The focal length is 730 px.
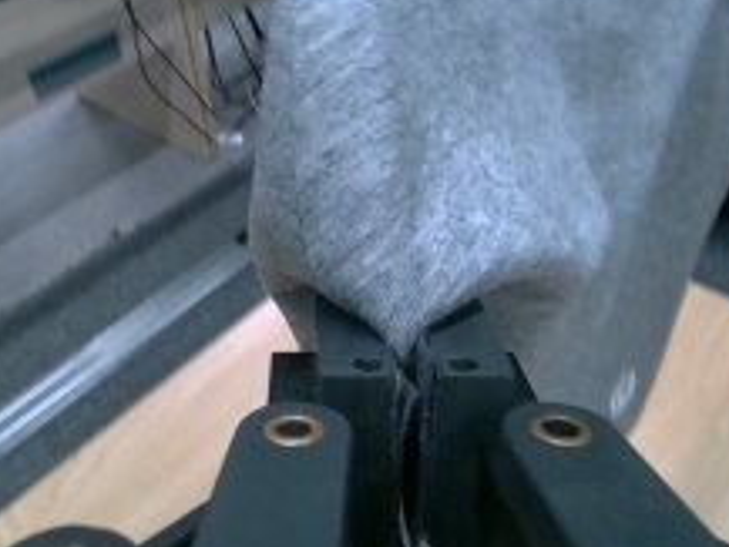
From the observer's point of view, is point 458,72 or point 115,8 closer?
point 458,72

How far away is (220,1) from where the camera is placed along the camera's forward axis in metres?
1.654

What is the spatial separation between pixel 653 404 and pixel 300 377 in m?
0.493

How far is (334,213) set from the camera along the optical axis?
0.300 feet

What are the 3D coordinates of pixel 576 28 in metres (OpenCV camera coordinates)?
(0.032, -0.037, 0.112)

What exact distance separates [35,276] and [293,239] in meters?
1.553

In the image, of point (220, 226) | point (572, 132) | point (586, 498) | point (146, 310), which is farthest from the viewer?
point (220, 226)

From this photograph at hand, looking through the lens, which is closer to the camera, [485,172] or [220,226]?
[485,172]

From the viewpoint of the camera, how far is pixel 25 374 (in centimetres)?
129.8

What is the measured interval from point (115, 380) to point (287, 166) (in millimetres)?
1295

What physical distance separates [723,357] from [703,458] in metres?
0.099

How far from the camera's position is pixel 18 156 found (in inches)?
71.34

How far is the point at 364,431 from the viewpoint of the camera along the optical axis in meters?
0.082

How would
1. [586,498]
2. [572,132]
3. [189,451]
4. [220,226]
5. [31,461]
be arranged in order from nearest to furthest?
[586,498]
[572,132]
[189,451]
[31,461]
[220,226]

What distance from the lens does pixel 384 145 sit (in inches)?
3.57

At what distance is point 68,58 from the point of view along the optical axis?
1.403 metres

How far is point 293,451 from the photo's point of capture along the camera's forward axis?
69 millimetres

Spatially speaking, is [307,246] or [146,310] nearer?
[307,246]

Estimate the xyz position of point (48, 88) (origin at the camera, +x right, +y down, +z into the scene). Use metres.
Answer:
(-0.624, -0.365, 1.393)

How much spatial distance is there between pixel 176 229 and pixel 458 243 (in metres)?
1.568

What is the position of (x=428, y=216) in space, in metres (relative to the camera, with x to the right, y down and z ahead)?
(0.008, -0.007, 0.093)

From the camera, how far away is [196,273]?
1495 mm

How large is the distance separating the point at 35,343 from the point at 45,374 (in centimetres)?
8.5
